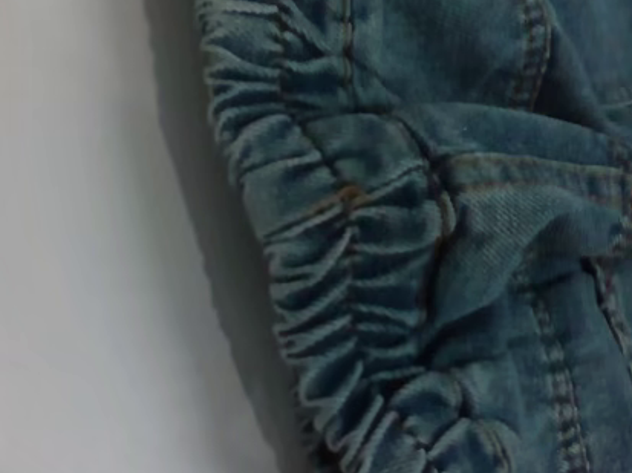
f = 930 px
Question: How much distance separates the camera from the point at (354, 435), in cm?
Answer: 18.7

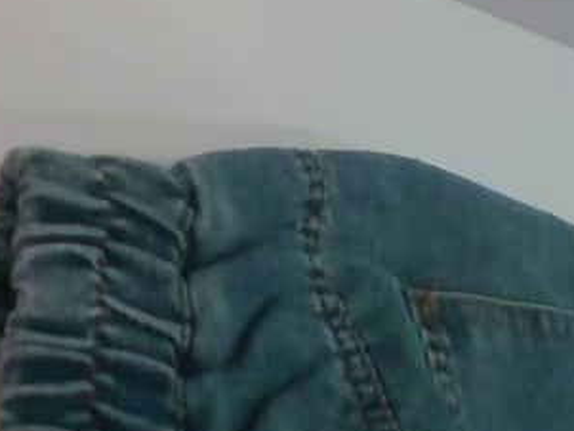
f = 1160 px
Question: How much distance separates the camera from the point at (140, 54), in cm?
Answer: 32.3

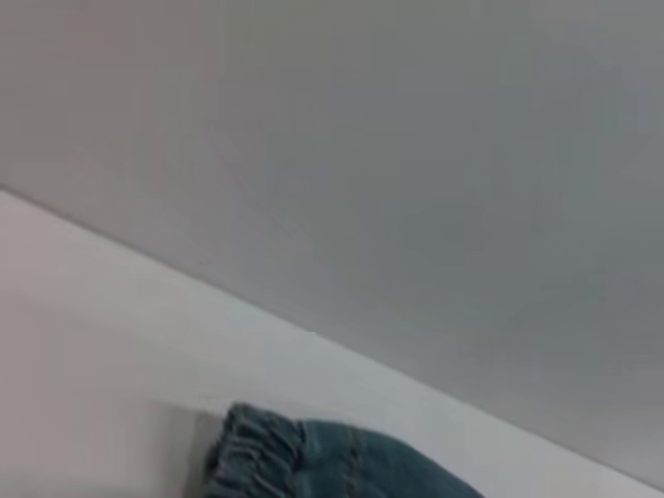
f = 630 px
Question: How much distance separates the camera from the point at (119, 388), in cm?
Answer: 29.3

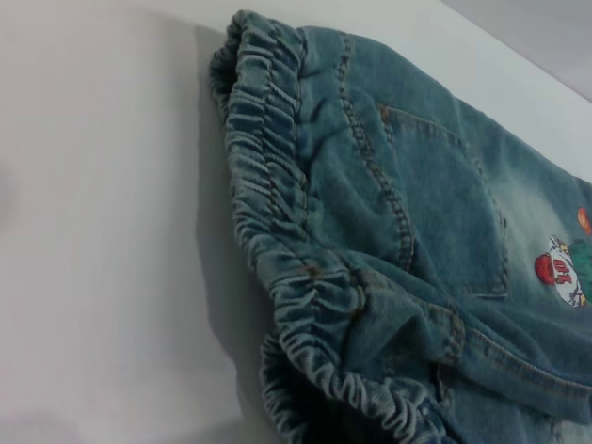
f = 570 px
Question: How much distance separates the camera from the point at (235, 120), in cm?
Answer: 26.5

